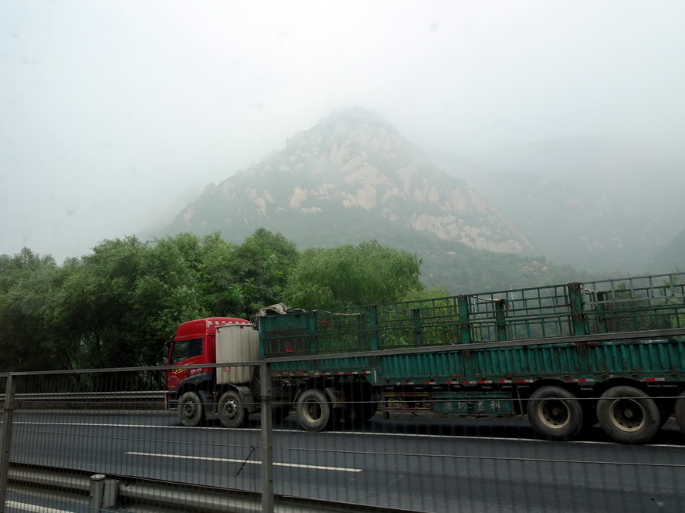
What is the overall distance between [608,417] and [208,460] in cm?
739

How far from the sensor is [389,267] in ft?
109

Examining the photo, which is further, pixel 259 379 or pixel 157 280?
pixel 157 280

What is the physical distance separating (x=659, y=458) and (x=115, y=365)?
27.2 meters

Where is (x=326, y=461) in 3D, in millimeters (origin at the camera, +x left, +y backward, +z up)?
(113, -3670, -1407)

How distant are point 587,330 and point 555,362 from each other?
4.60ft

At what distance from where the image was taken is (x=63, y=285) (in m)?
26.6

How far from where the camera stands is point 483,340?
510 inches

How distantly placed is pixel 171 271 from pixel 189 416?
2408cm

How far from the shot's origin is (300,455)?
3862 millimetres

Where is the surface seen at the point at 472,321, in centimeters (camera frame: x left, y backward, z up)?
(-312, -1295, -156)

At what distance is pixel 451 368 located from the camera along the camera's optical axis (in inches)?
471

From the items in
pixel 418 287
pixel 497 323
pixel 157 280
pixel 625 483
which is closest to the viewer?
pixel 625 483

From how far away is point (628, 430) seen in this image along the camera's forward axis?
8.92 metres

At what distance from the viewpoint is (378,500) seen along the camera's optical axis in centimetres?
350

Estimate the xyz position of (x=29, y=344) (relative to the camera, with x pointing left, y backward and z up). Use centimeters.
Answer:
(1868, -3116, -527)

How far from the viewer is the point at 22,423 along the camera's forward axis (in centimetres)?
568

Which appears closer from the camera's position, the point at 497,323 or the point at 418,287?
the point at 497,323

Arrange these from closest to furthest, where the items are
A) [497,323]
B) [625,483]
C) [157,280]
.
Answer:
[625,483] < [497,323] < [157,280]

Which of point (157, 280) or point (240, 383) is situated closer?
point (240, 383)

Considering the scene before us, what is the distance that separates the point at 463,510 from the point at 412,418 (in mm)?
694

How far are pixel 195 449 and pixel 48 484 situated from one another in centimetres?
210

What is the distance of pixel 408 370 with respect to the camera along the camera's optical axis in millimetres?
12463
